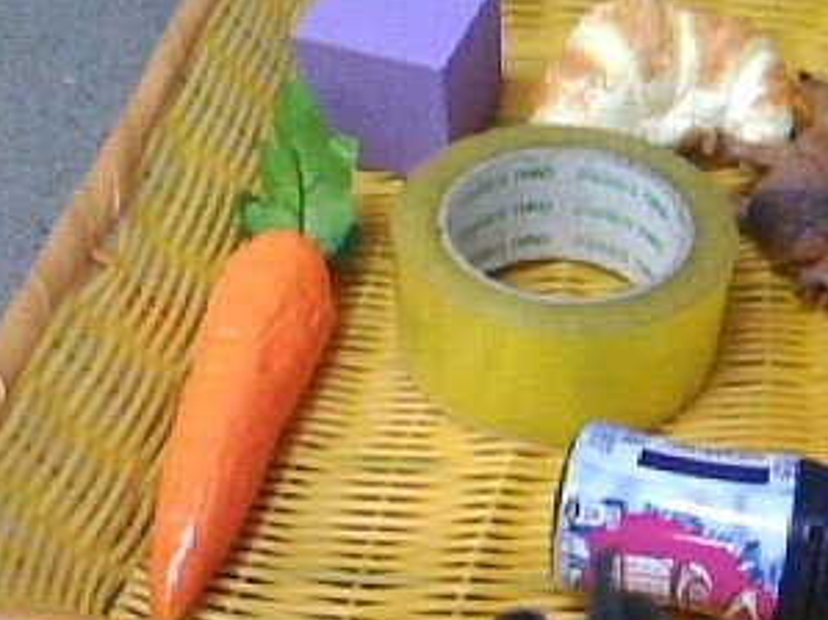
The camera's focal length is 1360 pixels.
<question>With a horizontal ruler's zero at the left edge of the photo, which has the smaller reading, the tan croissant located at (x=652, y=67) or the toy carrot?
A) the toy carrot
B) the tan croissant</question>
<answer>A</answer>
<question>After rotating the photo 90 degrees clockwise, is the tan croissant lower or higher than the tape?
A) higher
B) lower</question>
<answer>B</answer>
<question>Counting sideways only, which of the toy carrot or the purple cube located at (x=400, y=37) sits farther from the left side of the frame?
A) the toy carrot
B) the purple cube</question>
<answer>B</answer>
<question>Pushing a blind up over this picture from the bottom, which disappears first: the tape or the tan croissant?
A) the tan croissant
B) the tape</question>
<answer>B</answer>
